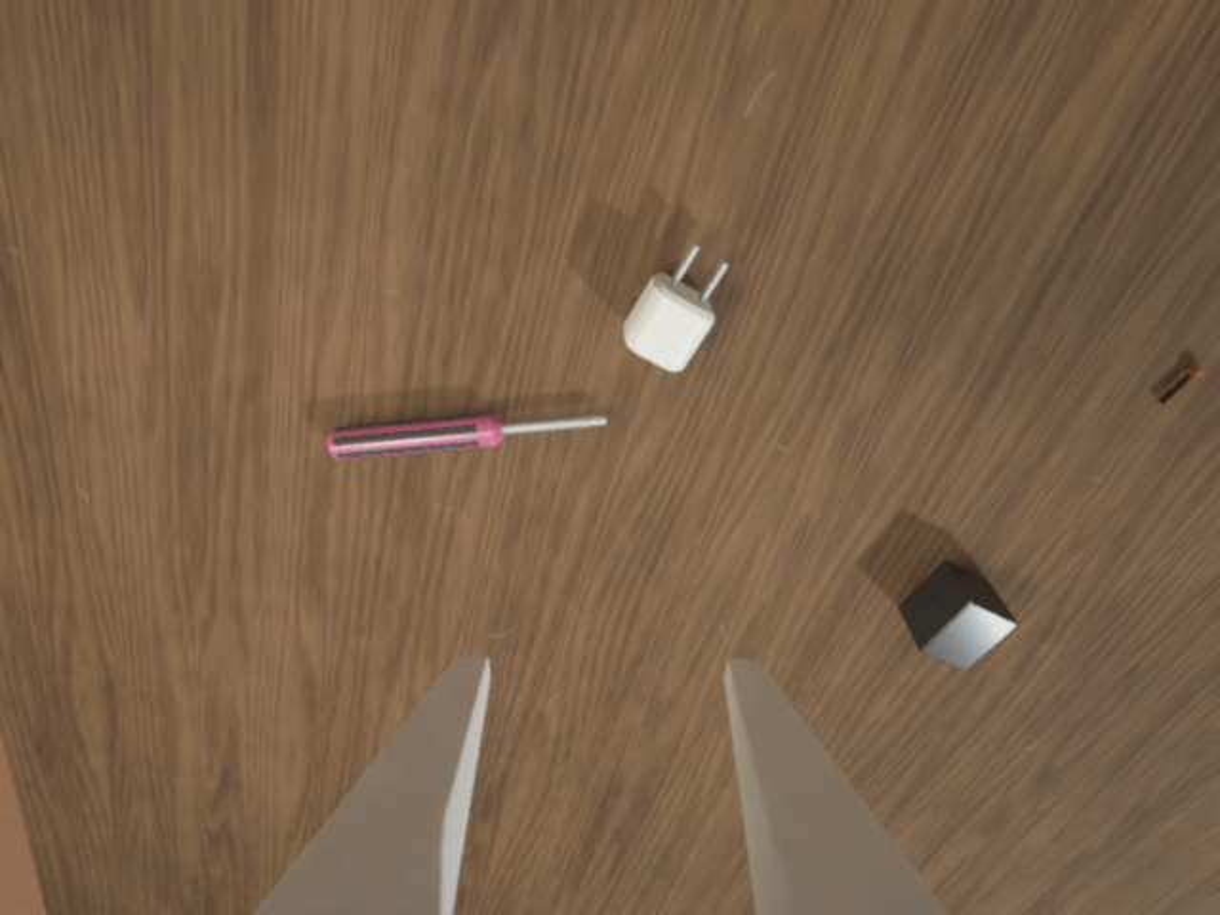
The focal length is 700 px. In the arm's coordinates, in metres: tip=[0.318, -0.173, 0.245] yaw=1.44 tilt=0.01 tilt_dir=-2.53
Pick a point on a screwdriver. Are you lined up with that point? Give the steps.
Screwdriver: at (437, 435)
Going straight down, the gripper lands at: (614, 355)
Error right in the image ≈ -0.075 m
Error up in the image ≈ -0.032 m
Image right, in the arm's axes = (cos(yaw), sin(yaw)) = (cos(1.44), sin(1.44)) = (0.130, 0.991)
Image up, in the arm's axes = (-sin(yaw), cos(yaw)) = (-0.991, 0.130)
Move = error right × image right + error up × image up = -0.075 × (0.130, 0.991) + (-0.032) × (-0.991, 0.130) = (0.022, -0.078) m
Target = tip + move = (0.318, -0.173) + (0.022, -0.078) = (0.340, -0.251) m
Distance to move = √(0.022² + (-0.078)²) = 0.081 m
Lined up (within 0.02 m)? 0.081 ≥ 0.02, so no
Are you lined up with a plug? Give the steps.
Plug: at (671, 317)
Going straight down, the gripper lands at: (614, 355)
Error right in the image ≈ 0.021 m
Error up in the image ≈ 0.027 m
Image right, in the arm's axes = (cos(yaw), sin(yaw)) = (cos(1.44), sin(1.44)) = (0.130, 0.991)
Image up, in the arm's axes = (-sin(yaw), cos(yaw)) = (-0.991, 0.130)
Move = error right × image right + error up × image up = 0.021 × (0.130, 0.991) + 0.027 × (-0.991, 0.130) = (-0.024, 0.024) m
Target = tip + move = (0.318, -0.173) + (-0.024, 0.024) = (0.294, -0.149) m
Distance to move = √((-0.024)² + 0.024²) = 0.034 m
Lined up (within 0.02 m)? 0.034 ≥ 0.02, so no
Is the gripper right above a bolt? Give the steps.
Bolt: at (1186, 378)
Going straight down, the gripper lands at: (614, 355)
Error right in the image ≈ 0.239 m
Error up in the image ≈ -0.004 m
Image right, in the arm's axes = (cos(yaw), sin(yaw)) = (cos(1.44), sin(1.44)) = (0.130, 0.991)
Image up, in the arm's axes = (-sin(yaw), cos(yaw)) = (-0.991, 0.130)
Move = error right × image right + error up × image up = 0.239 × (0.130, 0.991) + (-0.004) × (-0.991, 0.130) = (0.035, 0.236) m
Target = tip + move = (0.318, -0.173) + (0.035, 0.236) = (0.353, 0.063) m
Distance to move = √(0.035² + 0.236²) = 0.239 m
Lined up (within 0.02 m)? 0.239 ≥ 0.02, so no
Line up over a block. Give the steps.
Block: at (955, 616)
Going straight down, the gripper lands at: (614, 355)
Error right in the image ≈ 0.160 m
Error up in the image ≈ -0.113 m
Image right, in the arm's axes = (cos(yaw), sin(yaw)) = (cos(1.44), sin(1.44)) = (0.130, 0.991)
Image up, in the arm's axes = (-sin(yaw), cos(yaw)) = (-0.991, 0.130)
Move = error right × image right + error up × image up = 0.160 × (0.130, 0.991) + (-0.113) × (-0.991, 0.130) = (0.133, 0.144) m
Target = tip + move = (0.318, -0.173) + (0.133, 0.144) = (0.451, -0.029) m
Distance to move = √(0.133² + 0.144²) = 0.196 m
Already lined up (within 0.02 m)? 0.196 ≥ 0.02, so no
